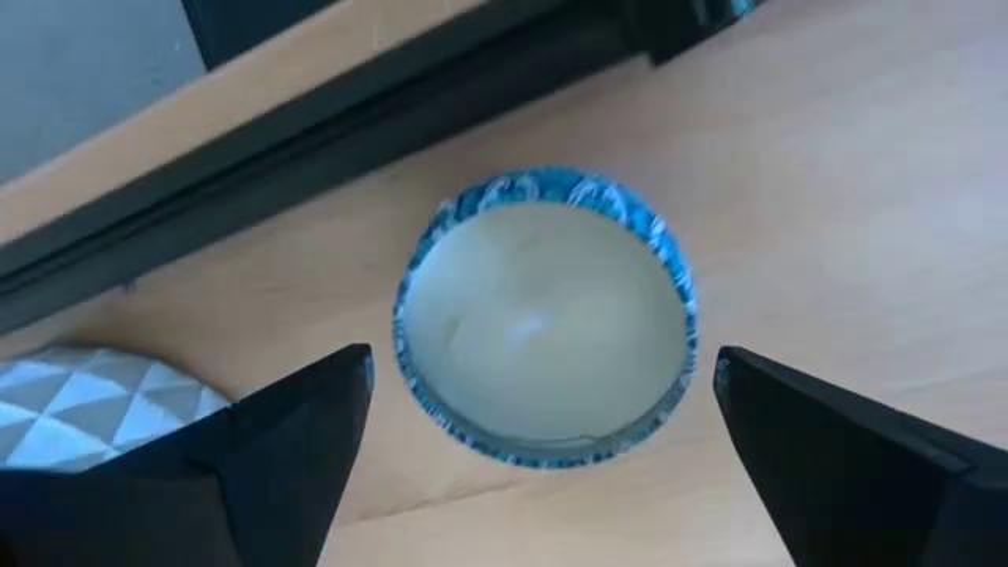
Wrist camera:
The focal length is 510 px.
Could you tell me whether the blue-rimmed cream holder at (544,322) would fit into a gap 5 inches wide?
Yes
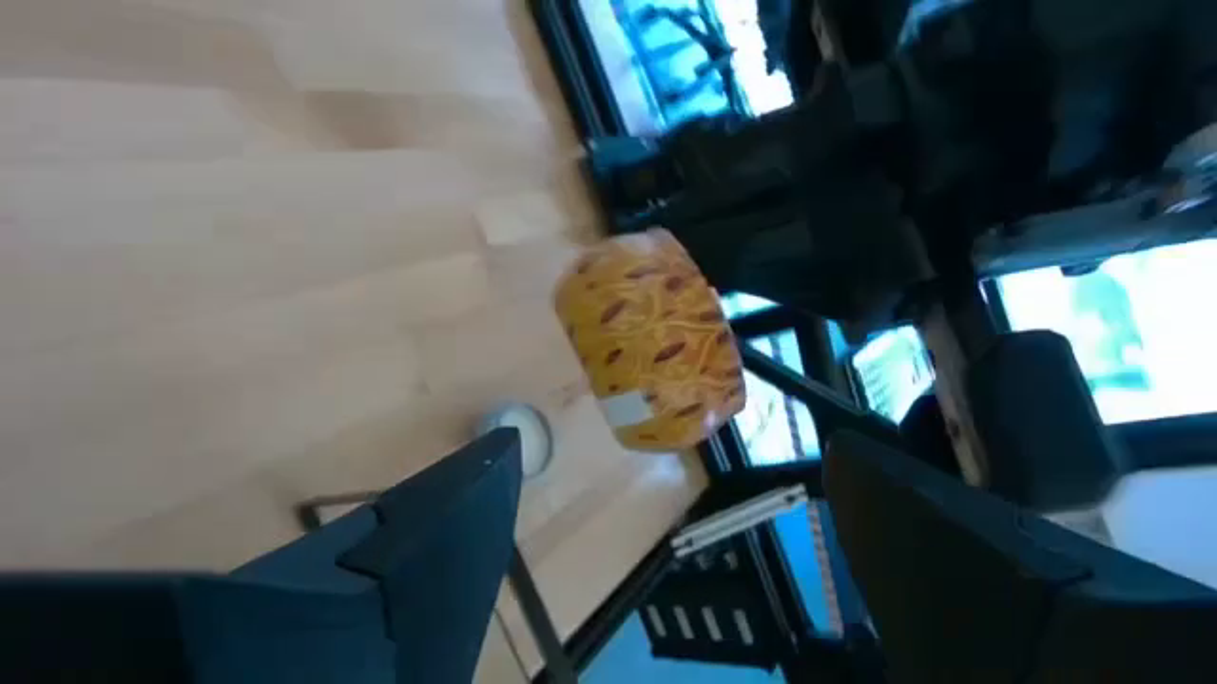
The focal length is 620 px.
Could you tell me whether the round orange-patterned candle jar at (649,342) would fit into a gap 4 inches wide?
Yes
